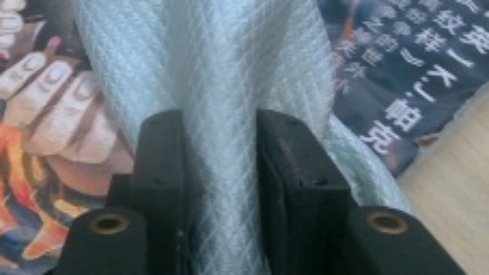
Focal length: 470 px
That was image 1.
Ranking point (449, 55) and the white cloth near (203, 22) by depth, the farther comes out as point (449, 55).
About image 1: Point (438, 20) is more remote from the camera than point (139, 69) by 4.6 cm.
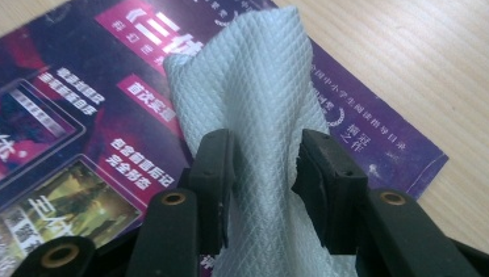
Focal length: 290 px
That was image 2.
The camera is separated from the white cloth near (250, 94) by 9.4 cm.
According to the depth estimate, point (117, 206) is 11.4 cm from the camera.
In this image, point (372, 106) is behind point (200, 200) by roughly 7.6 cm.
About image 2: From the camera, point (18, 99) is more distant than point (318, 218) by 4.5 cm.
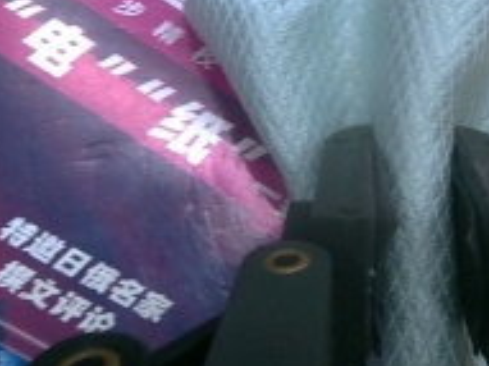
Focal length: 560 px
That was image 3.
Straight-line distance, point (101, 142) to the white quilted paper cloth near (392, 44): 6.0 cm.
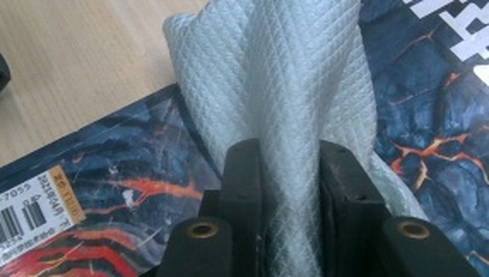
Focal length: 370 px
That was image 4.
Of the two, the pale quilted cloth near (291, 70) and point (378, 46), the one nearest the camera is the pale quilted cloth near (291, 70).
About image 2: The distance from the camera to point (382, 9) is 18.5 cm.
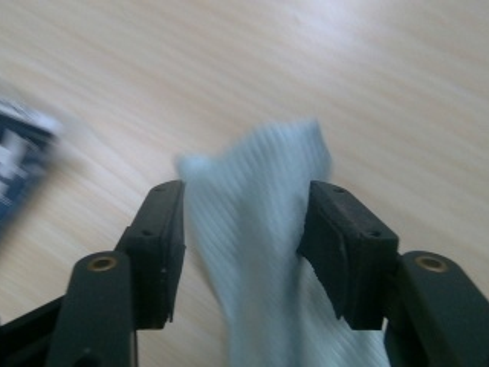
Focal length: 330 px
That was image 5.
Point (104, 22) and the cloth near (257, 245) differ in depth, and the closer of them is the cloth near (257, 245).
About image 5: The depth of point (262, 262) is 11.7 cm.
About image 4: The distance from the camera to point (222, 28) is 9.5 cm.
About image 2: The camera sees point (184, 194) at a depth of 6.7 cm.
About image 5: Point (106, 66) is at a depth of 17.1 cm.
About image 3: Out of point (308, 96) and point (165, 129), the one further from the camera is point (165, 129).
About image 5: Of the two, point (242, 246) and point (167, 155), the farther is point (167, 155).
